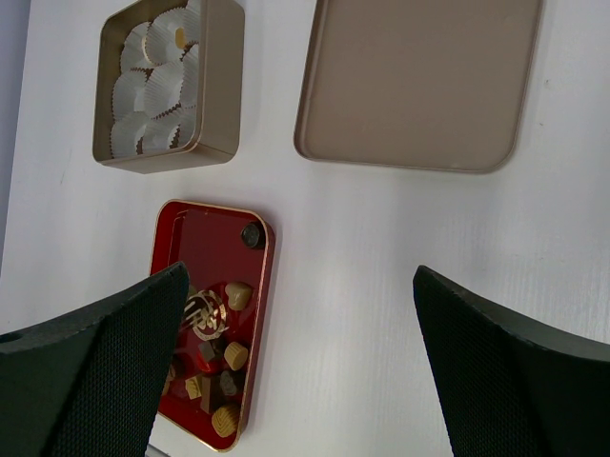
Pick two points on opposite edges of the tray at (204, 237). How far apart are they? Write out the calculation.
Real size ≈ 24.0 cm
Edge pixels: (187, 431), (220, 205)
Size in the image = √((220 - 187)² + (431 - 205)²) = 228 px
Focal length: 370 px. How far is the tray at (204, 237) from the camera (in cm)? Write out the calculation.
Distance = focal length × real size / size in the image = 370 × 24.0 / 228 = 38.9 cm
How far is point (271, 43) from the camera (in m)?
0.390
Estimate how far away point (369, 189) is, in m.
0.322
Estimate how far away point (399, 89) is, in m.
0.314
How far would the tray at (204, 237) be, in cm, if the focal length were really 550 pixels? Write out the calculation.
Distance = focal length × real size / size in the image = 550 × 24.0 / 228 = 57.9 cm
